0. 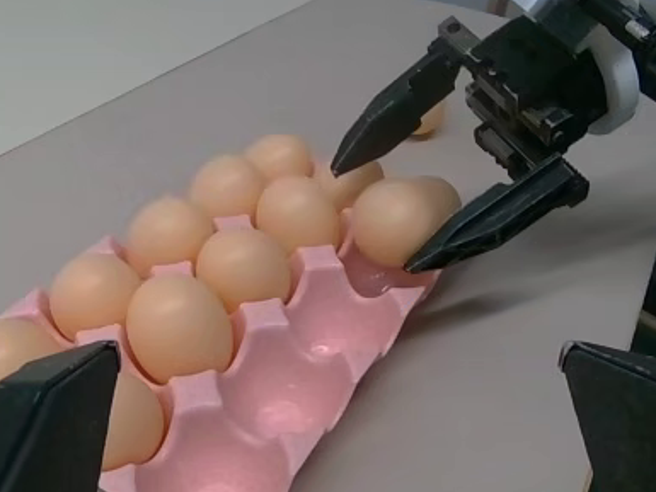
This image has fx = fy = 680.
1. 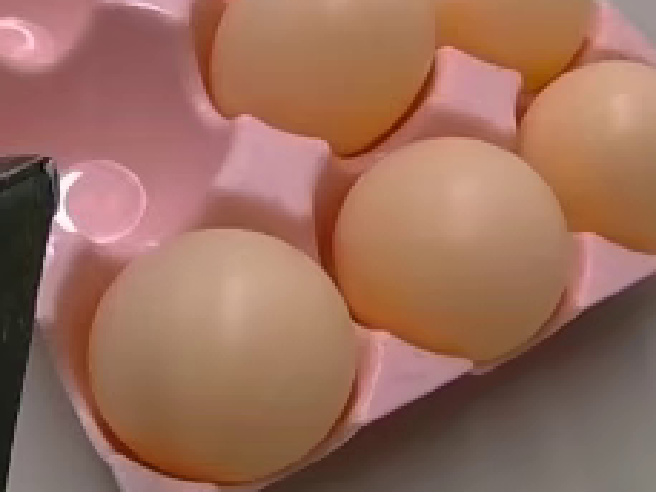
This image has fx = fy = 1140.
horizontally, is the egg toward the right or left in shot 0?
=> left
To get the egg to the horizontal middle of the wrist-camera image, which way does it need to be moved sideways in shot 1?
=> right
